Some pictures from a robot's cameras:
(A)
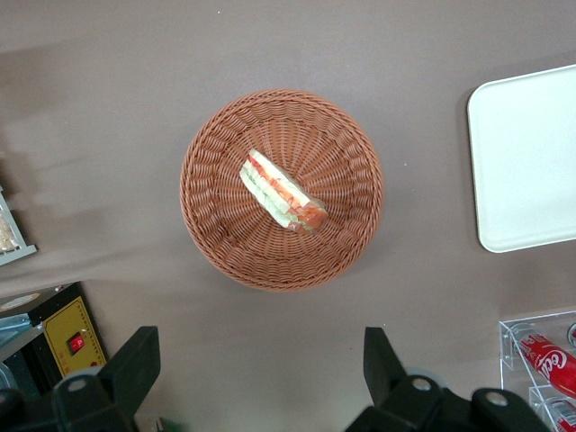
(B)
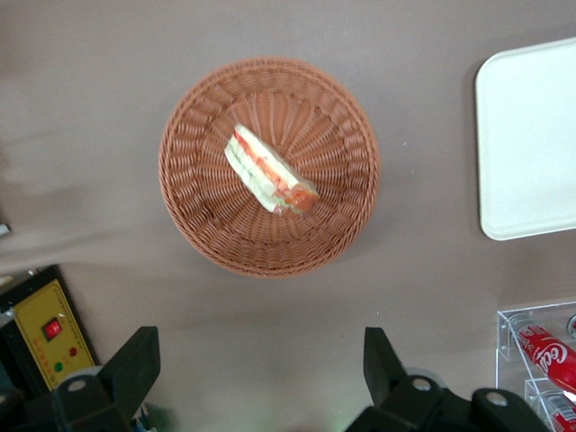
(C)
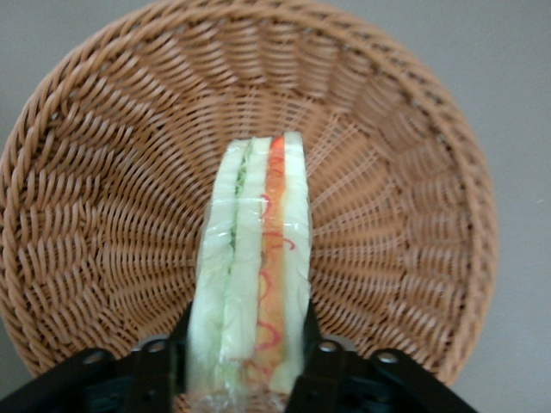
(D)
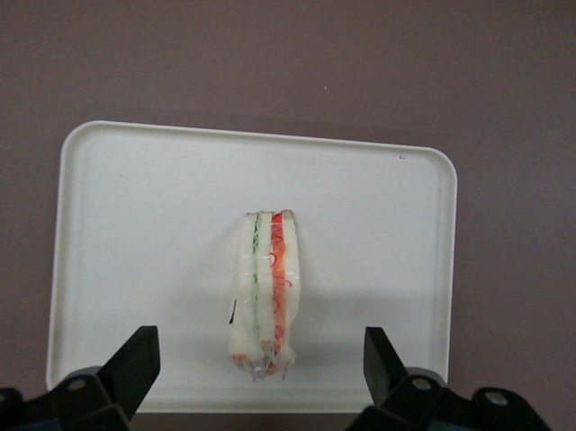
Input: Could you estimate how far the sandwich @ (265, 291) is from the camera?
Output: About 28.6 centimeters.
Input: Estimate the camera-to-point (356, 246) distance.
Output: Depth: 35.1 centimeters.
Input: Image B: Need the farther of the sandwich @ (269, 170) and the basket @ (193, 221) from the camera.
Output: The basket is deeper.
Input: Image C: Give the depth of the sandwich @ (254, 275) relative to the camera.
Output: Close to 14.1 centimeters.
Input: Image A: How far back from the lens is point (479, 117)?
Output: That's 52.4 centimeters.
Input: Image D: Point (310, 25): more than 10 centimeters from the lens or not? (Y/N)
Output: Y
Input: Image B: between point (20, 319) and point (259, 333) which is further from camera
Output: Probably point (259, 333).
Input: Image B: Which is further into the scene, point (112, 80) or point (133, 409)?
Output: The more distant is point (112, 80).
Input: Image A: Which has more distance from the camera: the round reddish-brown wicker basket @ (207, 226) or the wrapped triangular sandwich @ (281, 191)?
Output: Farther: the round reddish-brown wicker basket
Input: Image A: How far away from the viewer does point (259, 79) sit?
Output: I'd say 52.1 centimeters.
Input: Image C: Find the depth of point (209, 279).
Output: Estimated at 14.1 centimeters.
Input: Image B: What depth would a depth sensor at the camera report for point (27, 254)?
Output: Approximately 55.9 centimeters.
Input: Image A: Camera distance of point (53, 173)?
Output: Roughly 55.7 centimeters from the viewpoint.
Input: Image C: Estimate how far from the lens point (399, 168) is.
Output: That's 21.8 centimeters.
